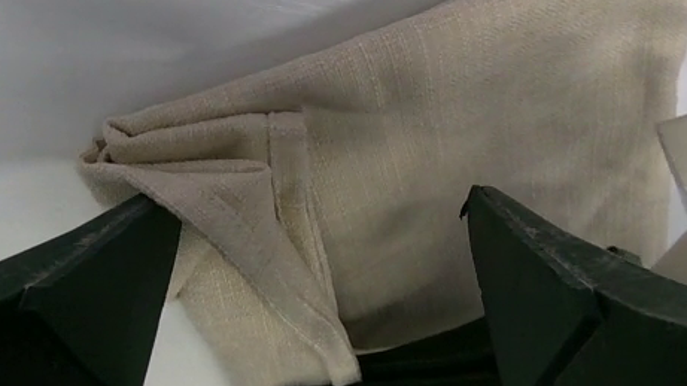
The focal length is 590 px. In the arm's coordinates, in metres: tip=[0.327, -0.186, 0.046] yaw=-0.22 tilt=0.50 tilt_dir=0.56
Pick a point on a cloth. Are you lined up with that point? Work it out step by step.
Cloth: at (319, 173)
Where the gripper would land: (299, 156)
Gap right in the picture ≈ 0.008 m
Gap up in the picture ≈ -0.013 m
Picture right, in the arm's axes = (cos(yaw), sin(yaw)) = (cos(-0.22), sin(-0.22)) = (0.976, -0.218)
Picture up, in the arm's axes = (-sin(yaw), cos(yaw)) = (0.218, 0.976)
Move = gap right × picture right + gap up × picture up = 0.008 × (0.976, -0.218) + (-0.013) × (0.218, 0.976) = (0.005, -0.014) m
Target = tip + move = (0.327, -0.186) + (0.005, -0.014) = (0.332, -0.200) m
Distance to move = √(0.005² + (-0.014)²) = 0.015 m
Lined up (within 0.02 m)? 0.015 < 0.02, so yes
